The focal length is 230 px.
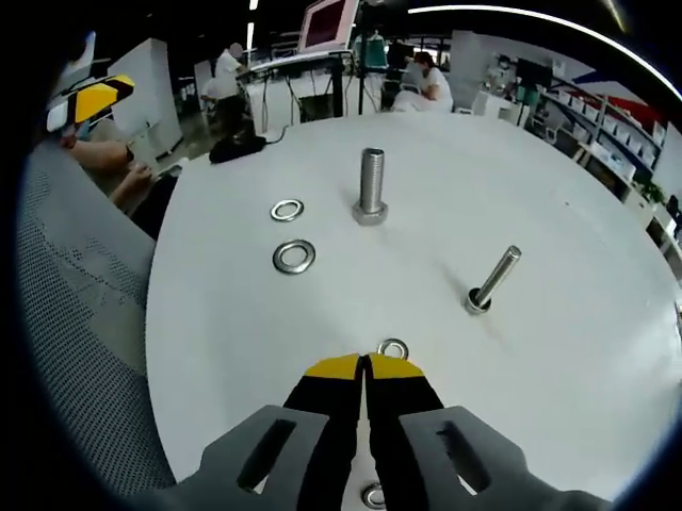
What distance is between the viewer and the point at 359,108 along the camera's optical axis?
64.57 inches

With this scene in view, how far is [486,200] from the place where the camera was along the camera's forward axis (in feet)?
0.790

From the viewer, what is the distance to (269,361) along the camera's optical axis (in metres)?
0.123

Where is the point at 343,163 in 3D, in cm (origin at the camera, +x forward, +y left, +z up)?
(29.3, 1.6, 12.5)

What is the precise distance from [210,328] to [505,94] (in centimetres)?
484.0

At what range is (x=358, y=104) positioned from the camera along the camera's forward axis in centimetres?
168.3

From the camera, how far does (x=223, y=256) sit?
18.2cm

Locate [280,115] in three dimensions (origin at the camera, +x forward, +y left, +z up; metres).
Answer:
(1.576, 0.633, 1.175)

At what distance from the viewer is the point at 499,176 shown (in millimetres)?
292

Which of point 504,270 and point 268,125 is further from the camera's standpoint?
point 268,125

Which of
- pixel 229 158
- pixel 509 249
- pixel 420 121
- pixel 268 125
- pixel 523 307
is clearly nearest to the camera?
pixel 509 249

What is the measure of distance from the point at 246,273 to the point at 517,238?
0.872 feet

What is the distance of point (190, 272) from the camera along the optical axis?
0.168m

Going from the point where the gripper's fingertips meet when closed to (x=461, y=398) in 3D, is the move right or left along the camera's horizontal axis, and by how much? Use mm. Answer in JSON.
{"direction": "right", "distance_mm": 53}

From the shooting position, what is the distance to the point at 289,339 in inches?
5.27

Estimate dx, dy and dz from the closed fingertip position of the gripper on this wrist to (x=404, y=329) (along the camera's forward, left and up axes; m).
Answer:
(0.011, -0.021, 0.006)

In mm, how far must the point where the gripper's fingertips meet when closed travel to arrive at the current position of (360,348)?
9

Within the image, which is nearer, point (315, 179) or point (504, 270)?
point (504, 270)

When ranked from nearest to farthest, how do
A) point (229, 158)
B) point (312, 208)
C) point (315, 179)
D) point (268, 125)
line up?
1. point (312, 208)
2. point (315, 179)
3. point (229, 158)
4. point (268, 125)

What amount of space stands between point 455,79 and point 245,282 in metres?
2.664

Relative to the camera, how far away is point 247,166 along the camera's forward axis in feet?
1.005

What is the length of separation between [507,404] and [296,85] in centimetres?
211.6

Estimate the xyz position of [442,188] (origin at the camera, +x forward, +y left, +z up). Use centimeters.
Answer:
(25.2, -10.6, 7.9)

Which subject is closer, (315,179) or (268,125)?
(315,179)

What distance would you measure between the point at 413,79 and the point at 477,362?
245.9 centimetres

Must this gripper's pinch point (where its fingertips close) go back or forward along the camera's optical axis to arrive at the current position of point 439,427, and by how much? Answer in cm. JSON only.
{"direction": "back", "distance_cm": 8.2}

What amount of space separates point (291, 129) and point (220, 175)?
0.212 m
